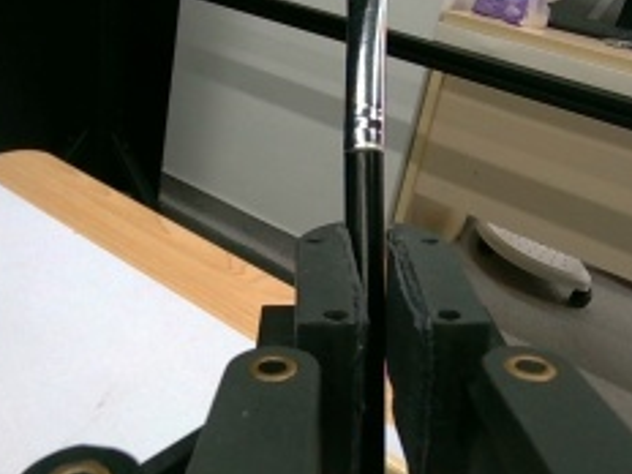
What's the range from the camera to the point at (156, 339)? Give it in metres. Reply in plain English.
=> Close to 0.35 m.
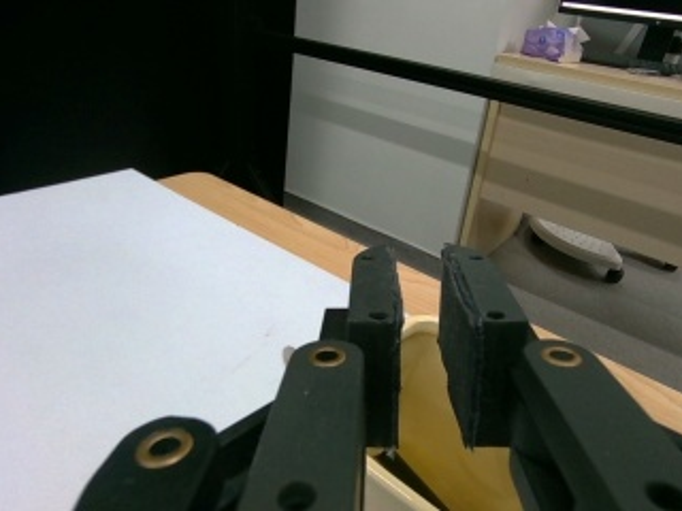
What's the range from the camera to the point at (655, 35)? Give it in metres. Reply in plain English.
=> Close to 1.37 m.
